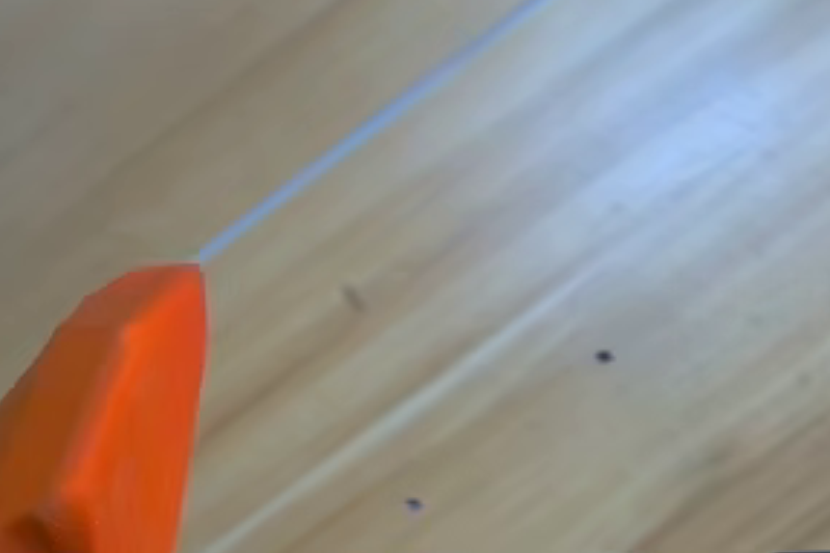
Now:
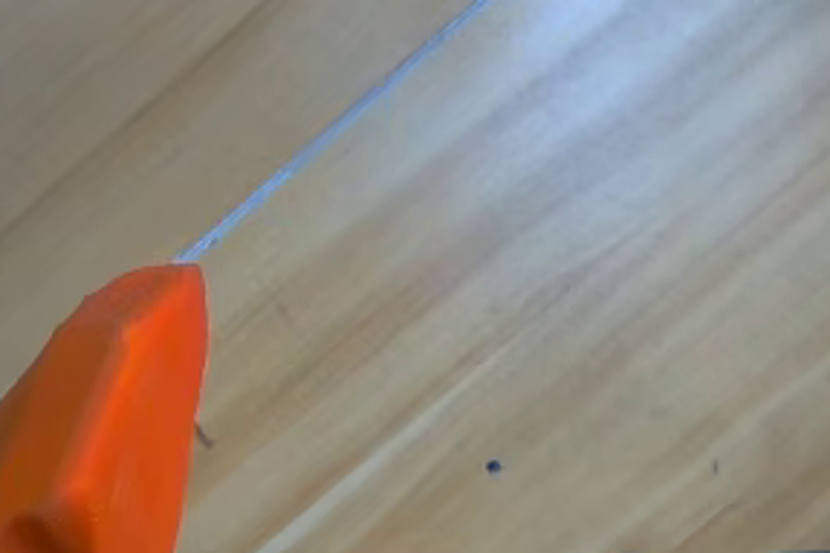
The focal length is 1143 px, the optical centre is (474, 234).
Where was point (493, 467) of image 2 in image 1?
[602, 357]
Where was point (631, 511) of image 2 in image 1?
[726, 412]
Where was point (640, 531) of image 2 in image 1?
[732, 433]
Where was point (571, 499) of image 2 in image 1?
[670, 396]
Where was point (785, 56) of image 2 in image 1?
out of view
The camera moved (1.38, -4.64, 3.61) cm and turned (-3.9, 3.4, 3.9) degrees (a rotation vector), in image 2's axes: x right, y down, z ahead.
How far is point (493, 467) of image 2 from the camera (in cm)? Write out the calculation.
In image 1: (602, 357)
Lens distortion: small
Corrected for the turn = (602, 357) rotated by (3.9, -3.4, -3.9) degrees = (539, 272)
Shift in y = 272 - 467 = -195 px
Pixels from centre = 272 - 234 = 38 px
Depth = (focal length · move down - pixels from centre · move ahead) / shift = (1143 · (-4.64) - 38 · 3.61) / (-195) = (-5303.52 - 137.18) / (-195) = -5440.7 / (-195) = 27.9 cm
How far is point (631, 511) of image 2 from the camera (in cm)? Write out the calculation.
In image 1: (726, 412)
Lens distortion: small
Corrected for the turn = (726, 412) rotated by (3.9, -3.4, -3.9) degrees = (663, 317)
Shift in y = 317 - 511 = -194 px
Pixels from centre = 317 - 234 = 83 px
Depth = (focal length · move down - pixels from centre · move ahead) / shift = (1143 · (-4.64) - 83 · 3.61) / (-194) = (-5303.52 - 299.63) / (-194) = -5603.15 / (-194) = 28.9 cm
